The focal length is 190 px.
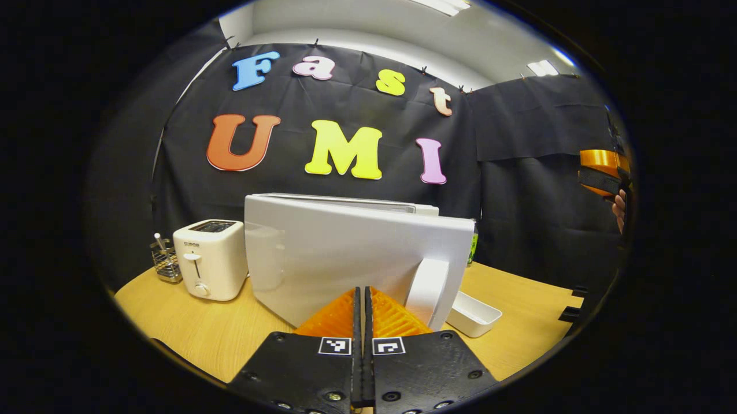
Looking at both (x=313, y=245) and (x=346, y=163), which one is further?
(x=346, y=163)

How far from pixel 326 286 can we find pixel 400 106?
1054 millimetres

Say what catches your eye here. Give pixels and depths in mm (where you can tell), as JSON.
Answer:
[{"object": "light wooden tabletop", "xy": [195, 328]}, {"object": "shallow white rectangular tray", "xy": [474, 313], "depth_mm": 272}, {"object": "white two-slot toaster", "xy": [211, 258]}, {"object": "small wire utensil basket", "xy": [166, 261]}, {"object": "white box-shaped microwave oven", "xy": [356, 202]}]

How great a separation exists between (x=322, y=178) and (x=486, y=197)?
3.258 ft

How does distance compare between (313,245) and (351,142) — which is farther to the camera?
(351,142)

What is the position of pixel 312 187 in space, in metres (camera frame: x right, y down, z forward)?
(-0.231, -0.093, 0.734)

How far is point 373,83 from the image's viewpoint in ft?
2.724

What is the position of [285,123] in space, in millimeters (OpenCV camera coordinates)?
(-363, -422, 681)

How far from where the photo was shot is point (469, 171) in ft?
3.423

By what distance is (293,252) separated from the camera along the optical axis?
7.44 inches

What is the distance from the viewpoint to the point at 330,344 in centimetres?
6.0

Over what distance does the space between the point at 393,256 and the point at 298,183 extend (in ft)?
2.191

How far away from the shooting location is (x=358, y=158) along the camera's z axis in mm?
803

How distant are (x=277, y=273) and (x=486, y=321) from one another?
0.388 metres

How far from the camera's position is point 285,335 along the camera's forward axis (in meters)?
0.061

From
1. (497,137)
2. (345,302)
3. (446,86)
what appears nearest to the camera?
(345,302)

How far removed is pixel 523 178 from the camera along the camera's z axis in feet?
2.515

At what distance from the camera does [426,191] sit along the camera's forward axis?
2.999 ft
